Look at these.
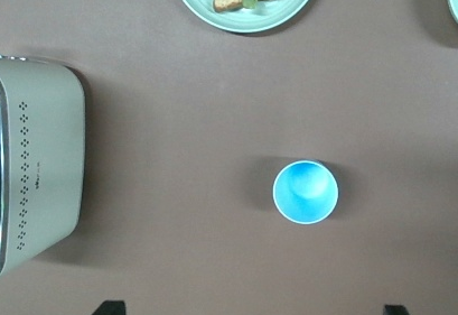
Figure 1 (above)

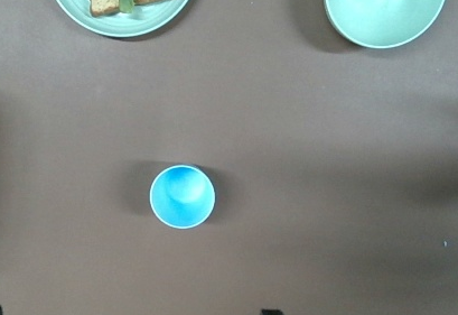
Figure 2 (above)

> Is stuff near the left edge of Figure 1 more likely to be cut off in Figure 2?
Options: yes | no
yes
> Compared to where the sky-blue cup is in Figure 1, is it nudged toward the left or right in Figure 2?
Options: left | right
left
